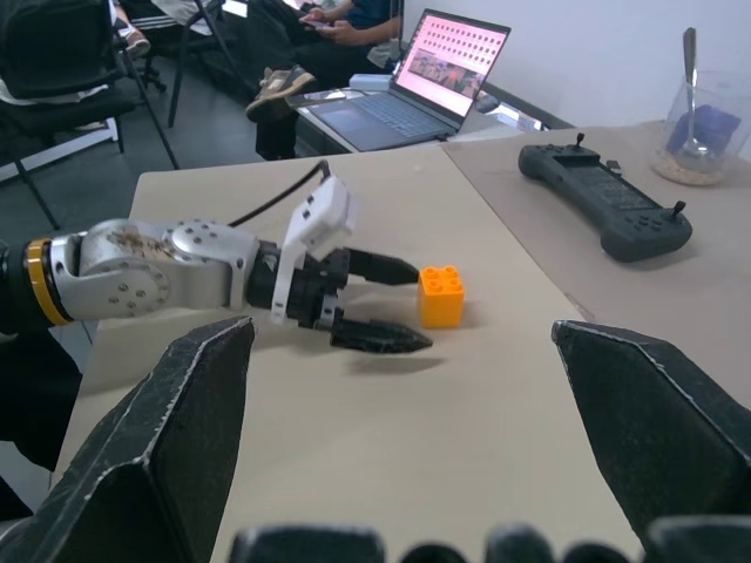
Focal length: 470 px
Q: What's the actual width across the orange cube? Roughly is fine. Reply in plain English.
A: The orange cube has a width of 3 centimeters.
